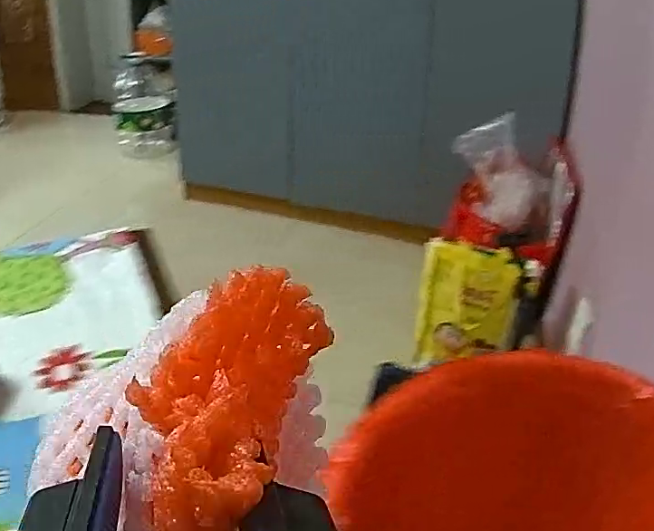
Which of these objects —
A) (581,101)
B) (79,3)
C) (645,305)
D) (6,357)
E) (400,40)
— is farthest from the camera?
(79,3)

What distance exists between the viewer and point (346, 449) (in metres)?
0.249

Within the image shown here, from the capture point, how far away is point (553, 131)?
1460mm

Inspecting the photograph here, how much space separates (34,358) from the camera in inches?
12.63

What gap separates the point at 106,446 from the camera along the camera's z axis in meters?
0.099

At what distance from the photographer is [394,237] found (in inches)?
69.67

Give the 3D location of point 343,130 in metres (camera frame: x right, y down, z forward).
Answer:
(0.061, -0.400, 1.637)

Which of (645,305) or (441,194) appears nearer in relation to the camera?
(645,305)

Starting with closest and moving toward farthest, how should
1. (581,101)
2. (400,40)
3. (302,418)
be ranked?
(302,418)
(581,101)
(400,40)

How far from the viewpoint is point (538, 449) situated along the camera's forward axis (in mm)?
320

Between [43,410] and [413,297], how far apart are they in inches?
50.55

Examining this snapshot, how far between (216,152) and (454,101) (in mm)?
786

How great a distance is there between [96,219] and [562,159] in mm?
1467

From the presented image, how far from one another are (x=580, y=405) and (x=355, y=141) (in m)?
1.413

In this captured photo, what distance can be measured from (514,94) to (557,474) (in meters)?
1.317

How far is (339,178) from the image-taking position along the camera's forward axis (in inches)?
67.82

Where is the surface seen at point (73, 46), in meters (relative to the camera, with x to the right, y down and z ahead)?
(-1.385, -1.308, 2.821)

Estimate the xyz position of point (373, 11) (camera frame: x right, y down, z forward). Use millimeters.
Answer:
(162, -692, 1431)

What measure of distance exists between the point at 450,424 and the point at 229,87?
60.98 inches

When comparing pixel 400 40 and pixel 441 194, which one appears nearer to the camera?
pixel 400 40

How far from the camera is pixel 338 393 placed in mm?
1177

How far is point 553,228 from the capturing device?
130.0cm

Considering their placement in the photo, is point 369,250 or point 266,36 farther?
point 369,250
